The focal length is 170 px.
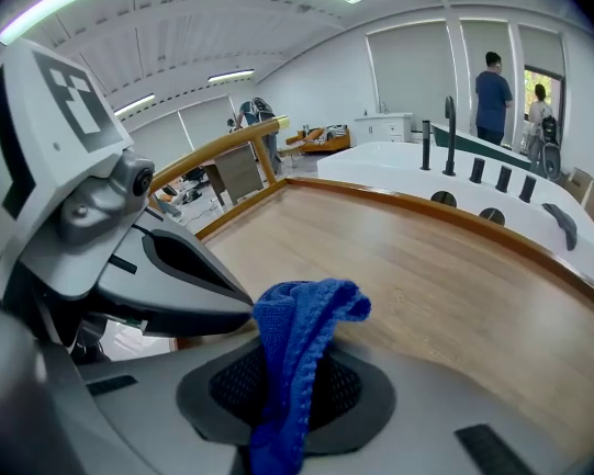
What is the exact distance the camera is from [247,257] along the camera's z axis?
0.668ft

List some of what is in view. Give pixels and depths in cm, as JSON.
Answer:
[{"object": "blue towelling cloth", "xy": [299, 324], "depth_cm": 7.6}]

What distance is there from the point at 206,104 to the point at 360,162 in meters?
5.429

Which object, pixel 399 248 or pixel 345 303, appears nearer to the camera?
pixel 345 303

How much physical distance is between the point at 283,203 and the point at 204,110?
570.9 cm

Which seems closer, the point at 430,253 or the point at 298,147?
the point at 430,253

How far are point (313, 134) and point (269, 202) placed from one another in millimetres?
4213

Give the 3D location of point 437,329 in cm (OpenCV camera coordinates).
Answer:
(9.7, 6.1, 8.5)

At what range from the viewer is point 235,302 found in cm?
10.7

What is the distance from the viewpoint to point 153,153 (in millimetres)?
3441

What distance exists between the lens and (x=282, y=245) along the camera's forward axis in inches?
7.98

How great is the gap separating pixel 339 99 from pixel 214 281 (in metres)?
4.465

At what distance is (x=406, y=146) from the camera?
0.946 metres

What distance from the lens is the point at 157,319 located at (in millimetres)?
61

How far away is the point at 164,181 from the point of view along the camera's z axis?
0.749 feet

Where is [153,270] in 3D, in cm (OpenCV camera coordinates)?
(-7.5, 1.6, 6.9)

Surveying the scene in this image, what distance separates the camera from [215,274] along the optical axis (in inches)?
4.50

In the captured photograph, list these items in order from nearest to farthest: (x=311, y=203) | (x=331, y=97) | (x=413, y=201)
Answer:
1. (x=413, y=201)
2. (x=311, y=203)
3. (x=331, y=97)
